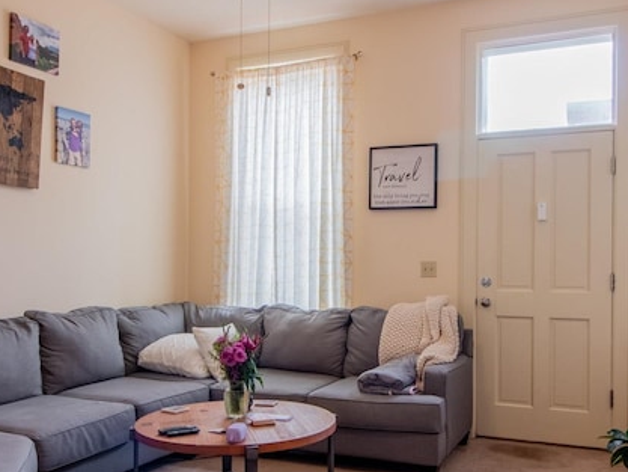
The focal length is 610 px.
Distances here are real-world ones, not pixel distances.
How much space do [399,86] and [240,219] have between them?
154cm

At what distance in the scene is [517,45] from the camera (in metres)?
4.06

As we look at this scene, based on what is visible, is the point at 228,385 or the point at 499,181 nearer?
the point at 228,385

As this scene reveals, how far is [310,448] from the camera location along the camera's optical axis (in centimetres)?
347

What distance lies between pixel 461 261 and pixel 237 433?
2207mm

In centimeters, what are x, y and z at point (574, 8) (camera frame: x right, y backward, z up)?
(163, -385, 142)

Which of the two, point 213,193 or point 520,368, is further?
point 213,193

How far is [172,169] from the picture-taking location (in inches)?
193

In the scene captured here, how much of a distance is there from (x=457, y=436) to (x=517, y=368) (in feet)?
2.29

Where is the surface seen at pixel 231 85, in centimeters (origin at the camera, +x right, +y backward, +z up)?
(-64, -486, 116)

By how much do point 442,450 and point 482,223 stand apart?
1550 mm

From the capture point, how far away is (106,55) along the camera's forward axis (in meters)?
4.28

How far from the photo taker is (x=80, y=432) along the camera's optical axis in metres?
2.74

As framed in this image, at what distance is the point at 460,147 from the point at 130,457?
2773 mm

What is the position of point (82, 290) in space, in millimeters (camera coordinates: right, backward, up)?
(-1504, -4026, -357)

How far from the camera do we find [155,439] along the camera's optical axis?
7.89ft

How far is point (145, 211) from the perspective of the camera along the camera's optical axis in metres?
4.61

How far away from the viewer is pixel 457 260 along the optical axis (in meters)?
4.06

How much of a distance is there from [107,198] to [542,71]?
120 inches

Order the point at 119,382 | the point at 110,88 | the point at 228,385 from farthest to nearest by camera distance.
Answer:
the point at 110,88 → the point at 119,382 → the point at 228,385

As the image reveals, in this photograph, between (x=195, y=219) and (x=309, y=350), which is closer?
(x=309, y=350)

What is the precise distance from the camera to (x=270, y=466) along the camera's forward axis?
3.40m

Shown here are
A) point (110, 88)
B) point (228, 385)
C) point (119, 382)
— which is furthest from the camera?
point (110, 88)
